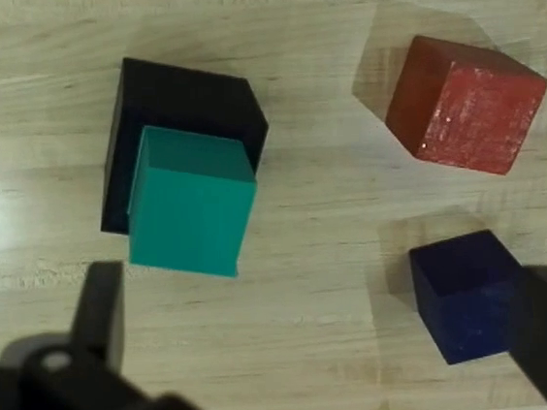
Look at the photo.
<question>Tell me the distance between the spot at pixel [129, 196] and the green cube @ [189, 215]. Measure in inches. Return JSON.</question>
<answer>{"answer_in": 2.1}</answer>
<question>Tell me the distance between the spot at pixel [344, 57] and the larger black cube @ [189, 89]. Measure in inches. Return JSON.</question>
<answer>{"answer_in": 3.5}</answer>
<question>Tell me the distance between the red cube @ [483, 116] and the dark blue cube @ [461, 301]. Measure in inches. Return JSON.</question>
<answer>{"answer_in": 4.4}</answer>
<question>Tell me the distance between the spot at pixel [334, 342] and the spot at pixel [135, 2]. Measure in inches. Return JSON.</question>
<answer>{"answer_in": 9.8}</answer>
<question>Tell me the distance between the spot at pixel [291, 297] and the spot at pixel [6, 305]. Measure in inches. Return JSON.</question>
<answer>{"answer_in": 6.9}</answer>
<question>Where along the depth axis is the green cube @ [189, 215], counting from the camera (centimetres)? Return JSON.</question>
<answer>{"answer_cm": 27.5}</answer>
